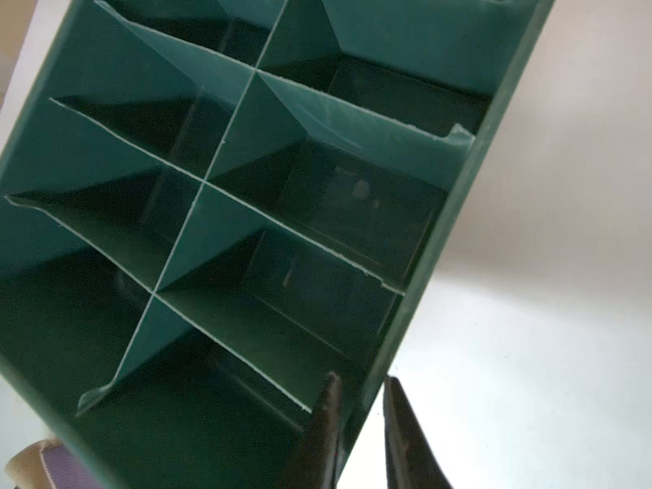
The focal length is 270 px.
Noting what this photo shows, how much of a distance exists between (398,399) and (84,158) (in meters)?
0.234

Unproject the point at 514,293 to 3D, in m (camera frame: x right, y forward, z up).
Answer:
(0.112, 0.150, -0.027)

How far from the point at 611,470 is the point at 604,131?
0.174 m

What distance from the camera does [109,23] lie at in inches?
7.05

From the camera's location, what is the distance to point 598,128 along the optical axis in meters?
0.141

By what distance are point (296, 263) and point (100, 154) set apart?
0.148 metres

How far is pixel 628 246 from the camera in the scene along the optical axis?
0.132 meters

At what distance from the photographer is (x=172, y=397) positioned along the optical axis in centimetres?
16.8

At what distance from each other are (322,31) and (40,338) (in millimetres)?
226

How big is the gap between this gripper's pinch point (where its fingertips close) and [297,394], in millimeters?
37

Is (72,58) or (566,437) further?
(72,58)

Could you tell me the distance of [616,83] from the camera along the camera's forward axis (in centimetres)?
14.0

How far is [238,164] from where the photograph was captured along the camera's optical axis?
15.7 cm

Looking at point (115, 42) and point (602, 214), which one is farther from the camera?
point (115, 42)

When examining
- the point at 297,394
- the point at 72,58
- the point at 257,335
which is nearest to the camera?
the point at 297,394

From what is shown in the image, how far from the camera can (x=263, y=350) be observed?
143 millimetres

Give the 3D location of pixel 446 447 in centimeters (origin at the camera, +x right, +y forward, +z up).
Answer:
(7.2, 15.7, -11.2)

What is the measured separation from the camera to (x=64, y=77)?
0.579 feet

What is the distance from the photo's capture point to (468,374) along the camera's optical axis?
0.511ft

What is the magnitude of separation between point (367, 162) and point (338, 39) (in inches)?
2.92

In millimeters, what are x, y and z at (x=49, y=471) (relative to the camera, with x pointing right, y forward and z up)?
(-206, 240, -159)

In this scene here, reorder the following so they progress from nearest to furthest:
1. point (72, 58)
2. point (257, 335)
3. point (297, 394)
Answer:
1. point (297, 394)
2. point (257, 335)
3. point (72, 58)

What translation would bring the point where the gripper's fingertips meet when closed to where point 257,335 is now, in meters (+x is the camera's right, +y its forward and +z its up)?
(-0.047, 0.059, 0.003)

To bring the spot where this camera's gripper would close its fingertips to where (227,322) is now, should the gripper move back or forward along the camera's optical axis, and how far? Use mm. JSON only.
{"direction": "forward", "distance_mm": 59}

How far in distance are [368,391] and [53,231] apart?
8.95 inches

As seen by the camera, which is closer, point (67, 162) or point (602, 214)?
point (602, 214)

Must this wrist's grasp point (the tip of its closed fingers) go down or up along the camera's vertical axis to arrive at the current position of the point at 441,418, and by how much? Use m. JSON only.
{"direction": "down", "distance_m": 0.049}
